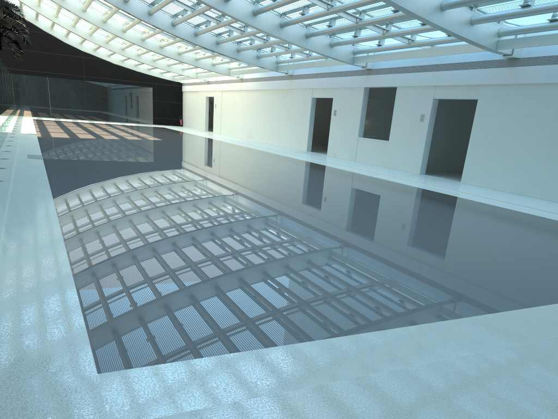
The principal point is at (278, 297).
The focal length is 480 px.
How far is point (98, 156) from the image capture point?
13.3 metres

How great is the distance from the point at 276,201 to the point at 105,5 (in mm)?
17649

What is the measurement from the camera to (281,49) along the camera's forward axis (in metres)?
18.4

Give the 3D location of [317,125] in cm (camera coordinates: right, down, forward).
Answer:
(230, -1032, 2839)

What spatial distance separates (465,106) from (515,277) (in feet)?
44.2

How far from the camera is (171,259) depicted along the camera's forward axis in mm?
4843

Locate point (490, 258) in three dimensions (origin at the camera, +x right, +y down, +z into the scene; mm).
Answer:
(2646, -495, 5938)

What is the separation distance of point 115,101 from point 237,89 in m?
12.0

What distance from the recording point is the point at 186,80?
3630cm

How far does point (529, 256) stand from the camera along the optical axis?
6.18 m

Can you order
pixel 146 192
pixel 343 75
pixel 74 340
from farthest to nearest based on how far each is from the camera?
pixel 343 75 → pixel 146 192 → pixel 74 340

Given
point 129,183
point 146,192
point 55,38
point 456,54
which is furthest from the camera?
point 55,38

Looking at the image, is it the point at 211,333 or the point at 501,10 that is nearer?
the point at 211,333

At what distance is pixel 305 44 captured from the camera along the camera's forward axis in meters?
15.5

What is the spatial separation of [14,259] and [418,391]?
377 cm

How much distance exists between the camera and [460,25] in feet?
35.4

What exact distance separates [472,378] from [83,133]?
75.9 ft

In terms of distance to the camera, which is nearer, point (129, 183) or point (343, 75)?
point (129, 183)

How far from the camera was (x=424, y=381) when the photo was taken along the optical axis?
2.83 m

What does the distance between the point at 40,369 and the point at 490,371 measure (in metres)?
2.71

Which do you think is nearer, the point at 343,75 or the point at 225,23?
the point at 225,23

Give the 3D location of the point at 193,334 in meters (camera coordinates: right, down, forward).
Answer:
(-0.59, 0.25, 3.29)

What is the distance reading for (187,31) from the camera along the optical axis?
63.5 feet
